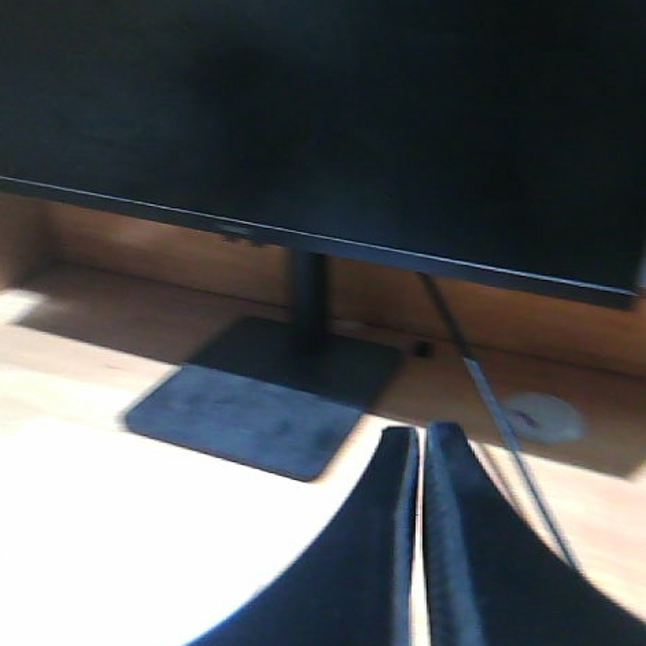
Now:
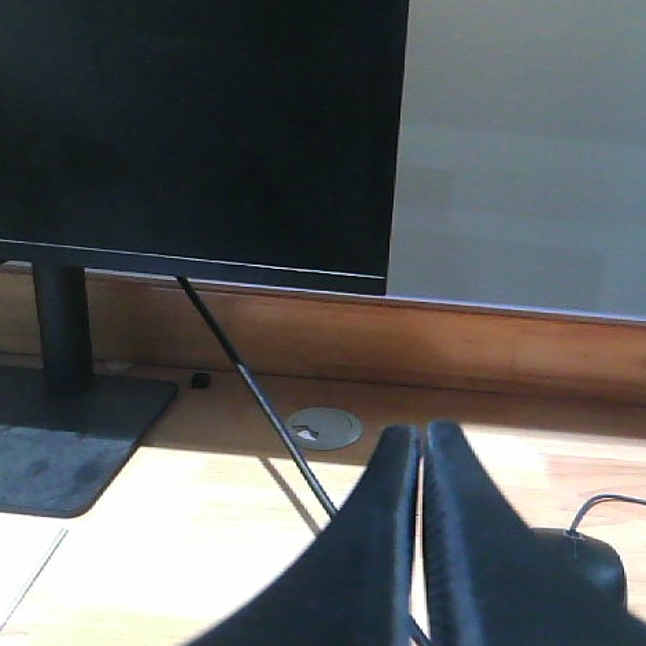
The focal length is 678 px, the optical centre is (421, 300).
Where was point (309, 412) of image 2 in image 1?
[528, 397]
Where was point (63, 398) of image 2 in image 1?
[305, 356]
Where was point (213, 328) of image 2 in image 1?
[443, 315]
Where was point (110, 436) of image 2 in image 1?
[343, 402]
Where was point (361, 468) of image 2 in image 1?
[580, 469]
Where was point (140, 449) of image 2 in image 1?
[369, 417]
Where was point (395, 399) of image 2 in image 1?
[618, 392]
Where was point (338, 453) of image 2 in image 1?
[554, 447]
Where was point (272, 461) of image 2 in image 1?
[489, 448]
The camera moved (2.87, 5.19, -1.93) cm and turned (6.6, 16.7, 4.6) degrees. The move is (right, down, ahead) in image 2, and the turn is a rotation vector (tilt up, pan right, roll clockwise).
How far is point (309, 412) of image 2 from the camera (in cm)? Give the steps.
In image 1: (528, 397)
Lens distortion: small
Corrected for the turn = (528, 397) rotated by (-6.6, -16.7, -4.6) degrees = (340, 477)
Shift in y = 477 - 412 = 65 px
Pixels from centre = 477 - 300 = 177 px
Depth = (focal length * move down - pixels from centre * move ahead) / shift = (678 * 5.19 - 177 * (-1.93)) / 65 = (3518.82 - (-341.61)) / 65 = 3860.43 / 65 = 59.4 cm
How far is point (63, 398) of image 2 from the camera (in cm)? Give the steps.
In image 1: (305, 356)
Lens distortion: small
Corrected for the turn = (305, 356) rotated by (-6.6, -16.7, -4.6) degrees = (89, 465)
Shift in y = 465 - 398 = 67 px
Pixels from centre = 465 - 300 = 165 px
Depth = (focal length * move down - pixels from centre * move ahead) / shift = (678 * 5.19 - 165 * (-1.93)) / 67 = (3518.82 - (-318.45)) / 67 = 3837.27 / 67 = 57.3 cm
